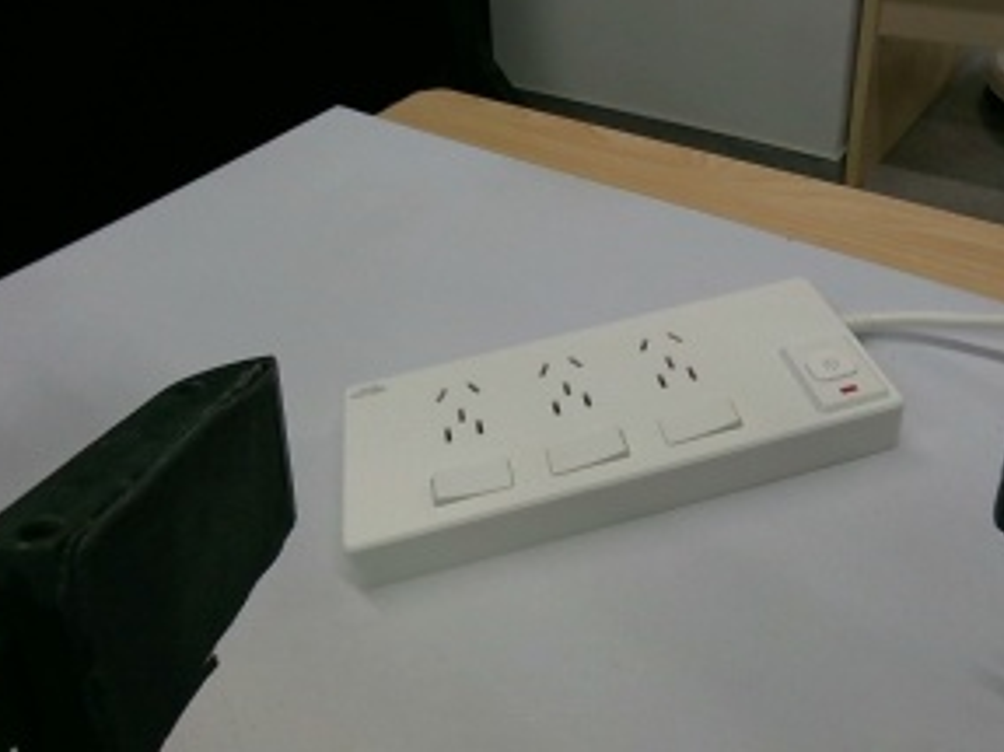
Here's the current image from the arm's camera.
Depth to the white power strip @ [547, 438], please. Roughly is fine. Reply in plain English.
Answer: Roughly 11 in from the viewpoint.
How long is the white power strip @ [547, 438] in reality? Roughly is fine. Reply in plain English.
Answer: I'd put the white power strip @ [547, 438] at 8 in.
